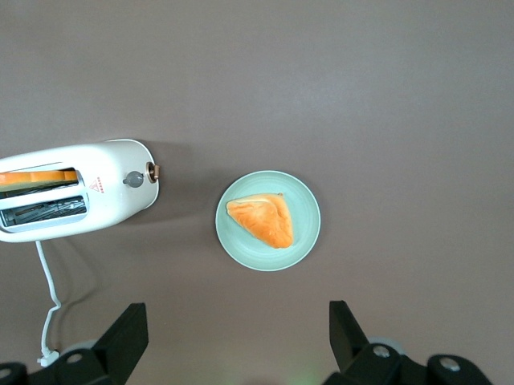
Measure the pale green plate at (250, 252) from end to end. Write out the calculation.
Real span ≈ 19.9 cm
Edges: (216, 220), (320, 220)
Span in the image = 320 − 216 = 104 px
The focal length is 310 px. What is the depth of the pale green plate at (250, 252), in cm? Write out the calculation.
Depth = focal length × real span ÷ span in the image = 310 × 19.9 ÷ 104 = 59.3 cm
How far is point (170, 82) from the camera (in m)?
0.566
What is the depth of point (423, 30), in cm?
54.6
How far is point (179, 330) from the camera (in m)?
0.657
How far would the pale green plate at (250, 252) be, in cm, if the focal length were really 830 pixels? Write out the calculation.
Depth = focal length × real span ÷ span in the image = 830 × 19.9 ÷ 104 = 158.8 cm
